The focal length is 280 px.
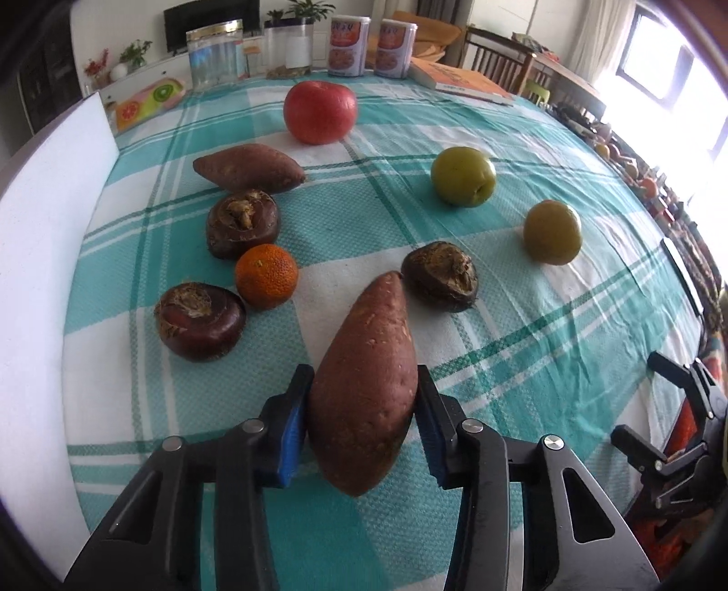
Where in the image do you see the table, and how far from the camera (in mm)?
[523,328], 150 mm

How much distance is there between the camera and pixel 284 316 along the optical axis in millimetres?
140

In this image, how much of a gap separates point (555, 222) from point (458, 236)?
0.073 m

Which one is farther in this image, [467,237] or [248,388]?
[467,237]

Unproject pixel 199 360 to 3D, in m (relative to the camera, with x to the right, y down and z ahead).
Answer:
(-0.072, 0.027, 0.110)

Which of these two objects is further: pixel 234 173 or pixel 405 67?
pixel 405 67

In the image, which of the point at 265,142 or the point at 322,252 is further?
the point at 265,142

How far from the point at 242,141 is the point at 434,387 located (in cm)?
26.9

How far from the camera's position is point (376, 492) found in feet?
0.330

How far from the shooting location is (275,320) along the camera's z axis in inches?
5.43

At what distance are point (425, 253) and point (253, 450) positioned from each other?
0.119 m

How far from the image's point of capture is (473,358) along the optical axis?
5.42 inches

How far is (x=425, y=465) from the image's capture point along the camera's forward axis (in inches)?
4.24

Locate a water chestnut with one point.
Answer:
(440,275)

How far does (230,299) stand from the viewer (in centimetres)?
12.3

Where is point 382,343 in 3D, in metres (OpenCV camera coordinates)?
(0.008, 0.015, 0.099)

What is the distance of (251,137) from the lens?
9.01 inches

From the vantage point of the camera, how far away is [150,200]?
176 mm

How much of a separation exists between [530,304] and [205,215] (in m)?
0.229
